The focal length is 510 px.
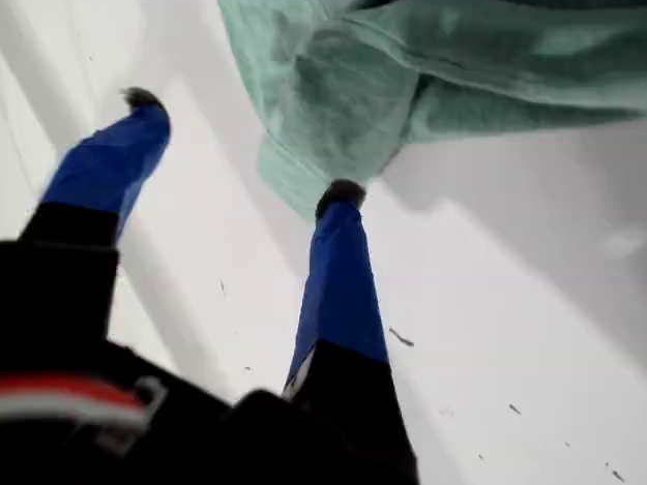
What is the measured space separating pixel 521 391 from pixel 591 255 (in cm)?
6.9

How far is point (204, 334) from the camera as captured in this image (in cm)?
35.6

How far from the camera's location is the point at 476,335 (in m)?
0.207

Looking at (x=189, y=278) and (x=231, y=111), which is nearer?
(x=231, y=111)

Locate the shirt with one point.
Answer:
(333,88)

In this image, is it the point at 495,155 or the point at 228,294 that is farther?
the point at 228,294

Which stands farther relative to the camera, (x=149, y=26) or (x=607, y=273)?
(x=149, y=26)

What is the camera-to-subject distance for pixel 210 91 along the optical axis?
0.246 m

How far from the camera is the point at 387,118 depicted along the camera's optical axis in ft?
0.597

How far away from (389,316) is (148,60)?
7.11 inches

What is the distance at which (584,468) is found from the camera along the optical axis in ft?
0.662

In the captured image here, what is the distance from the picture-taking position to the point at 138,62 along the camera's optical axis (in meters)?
0.272

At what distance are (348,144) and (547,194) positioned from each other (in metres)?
0.073

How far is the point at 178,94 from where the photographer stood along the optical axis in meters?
0.263

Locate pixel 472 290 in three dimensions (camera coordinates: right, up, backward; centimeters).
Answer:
(5.8, -1.9, -19.9)

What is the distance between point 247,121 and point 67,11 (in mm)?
147

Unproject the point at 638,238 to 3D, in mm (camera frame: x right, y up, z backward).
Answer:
(94, 1, -154)

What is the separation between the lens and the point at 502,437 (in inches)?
8.74
